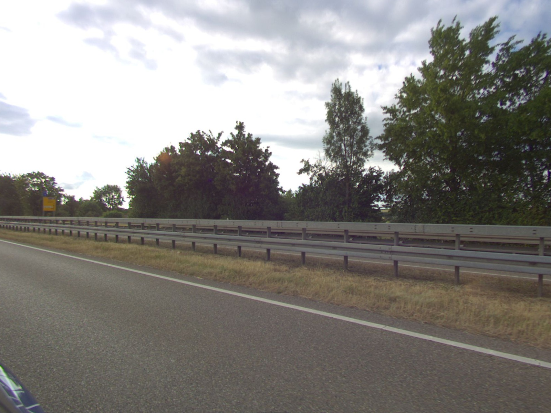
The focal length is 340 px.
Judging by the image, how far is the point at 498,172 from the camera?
1765 cm

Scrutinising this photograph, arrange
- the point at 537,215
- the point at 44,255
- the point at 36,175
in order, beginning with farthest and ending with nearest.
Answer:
the point at 36,175, the point at 537,215, the point at 44,255

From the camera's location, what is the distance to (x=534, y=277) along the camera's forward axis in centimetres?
715

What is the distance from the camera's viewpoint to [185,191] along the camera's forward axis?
36.1 meters

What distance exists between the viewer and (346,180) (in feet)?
72.5

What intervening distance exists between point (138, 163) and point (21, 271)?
3325 cm

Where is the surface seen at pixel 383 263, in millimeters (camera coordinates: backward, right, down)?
(-9391, 2945, 1527)

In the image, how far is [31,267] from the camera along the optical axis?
917 centimetres

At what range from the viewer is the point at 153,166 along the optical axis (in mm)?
36822

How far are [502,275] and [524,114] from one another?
372 inches

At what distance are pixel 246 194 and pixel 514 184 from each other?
18395 mm

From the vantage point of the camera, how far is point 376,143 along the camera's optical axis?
21.2 metres

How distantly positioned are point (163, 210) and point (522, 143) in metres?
33.5

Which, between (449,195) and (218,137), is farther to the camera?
(218,137)

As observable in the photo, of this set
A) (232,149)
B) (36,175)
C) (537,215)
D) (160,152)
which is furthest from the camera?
(36,175)

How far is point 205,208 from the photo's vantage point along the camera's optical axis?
1277 inches

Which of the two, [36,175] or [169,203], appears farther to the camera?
[36,175]

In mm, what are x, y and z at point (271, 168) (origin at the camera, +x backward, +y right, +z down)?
(-30226, -363, -3233)

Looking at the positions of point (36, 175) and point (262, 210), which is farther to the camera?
point (36, 175)

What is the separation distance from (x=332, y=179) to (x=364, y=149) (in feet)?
9.07

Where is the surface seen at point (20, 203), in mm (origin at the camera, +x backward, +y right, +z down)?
(-70523, -52155, -652)

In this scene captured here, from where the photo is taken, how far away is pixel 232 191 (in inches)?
1195

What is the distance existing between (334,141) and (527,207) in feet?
36.7
